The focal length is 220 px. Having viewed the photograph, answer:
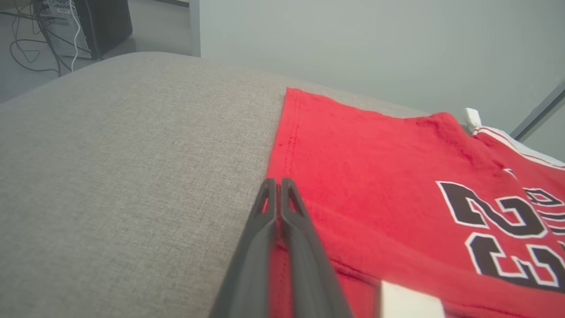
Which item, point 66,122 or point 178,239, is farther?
point 66,122

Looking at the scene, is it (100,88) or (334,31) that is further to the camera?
(334,31)

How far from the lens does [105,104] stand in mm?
199

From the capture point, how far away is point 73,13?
2.509 ft

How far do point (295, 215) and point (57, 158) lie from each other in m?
0.175

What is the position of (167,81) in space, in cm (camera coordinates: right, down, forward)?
(-13.1, -8.4, 25.1)

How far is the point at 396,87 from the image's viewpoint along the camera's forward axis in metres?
0.570

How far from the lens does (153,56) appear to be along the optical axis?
310 millimetres

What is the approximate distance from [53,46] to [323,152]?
50.01 inches

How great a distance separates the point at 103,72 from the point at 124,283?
257 mm

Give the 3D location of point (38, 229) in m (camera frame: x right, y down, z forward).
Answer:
(-0.131, 0.041, 0.110)

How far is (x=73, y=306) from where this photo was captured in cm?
9.0

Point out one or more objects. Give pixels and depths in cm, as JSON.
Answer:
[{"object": "computer tower", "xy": [88, 22], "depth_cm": 80.5}]

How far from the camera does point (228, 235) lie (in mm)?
125

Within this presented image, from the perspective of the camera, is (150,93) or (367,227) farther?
(150,93)

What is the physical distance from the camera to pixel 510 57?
481 millimetres

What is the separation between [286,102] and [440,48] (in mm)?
486

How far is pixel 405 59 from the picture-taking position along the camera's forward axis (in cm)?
52.3
